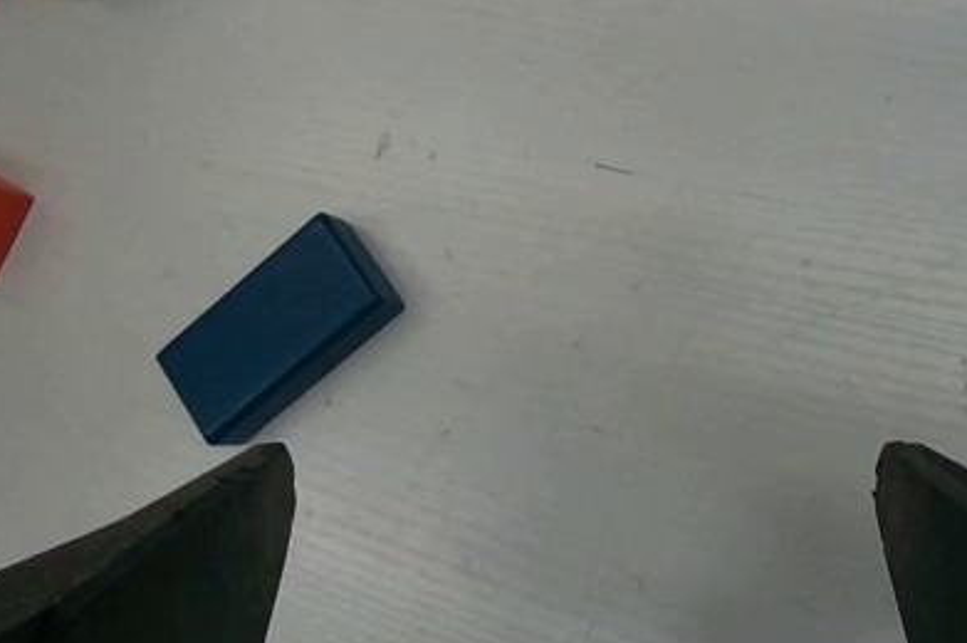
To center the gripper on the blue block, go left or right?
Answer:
Left, judging by the image.
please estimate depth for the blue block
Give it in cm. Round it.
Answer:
It's roughly 24 cm from the lens.
